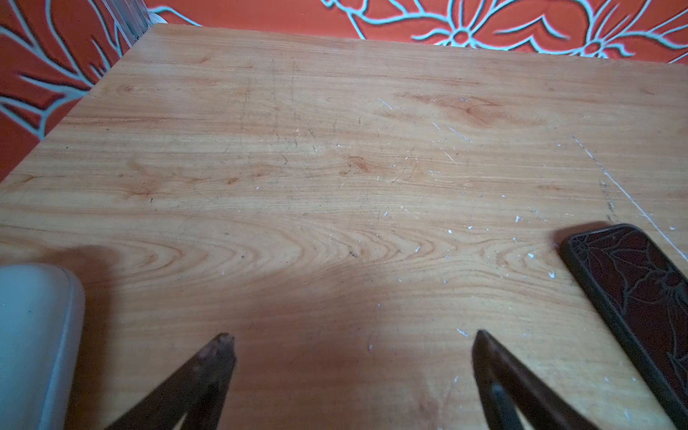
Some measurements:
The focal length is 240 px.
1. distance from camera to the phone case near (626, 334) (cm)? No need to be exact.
16cm or so.
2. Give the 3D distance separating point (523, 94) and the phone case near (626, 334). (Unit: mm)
I get 275mm.
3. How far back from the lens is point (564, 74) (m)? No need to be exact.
I'd say 0.35m.
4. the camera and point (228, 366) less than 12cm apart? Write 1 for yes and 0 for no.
1
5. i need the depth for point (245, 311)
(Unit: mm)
155mm, roughly.
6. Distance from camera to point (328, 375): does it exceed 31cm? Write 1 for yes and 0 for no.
0
